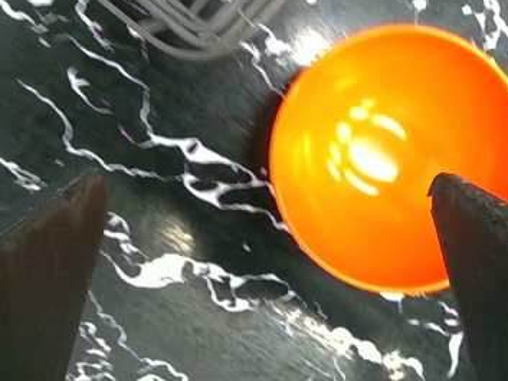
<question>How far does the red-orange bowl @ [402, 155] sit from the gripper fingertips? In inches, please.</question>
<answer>Distance is 5.2 inches.</answer>
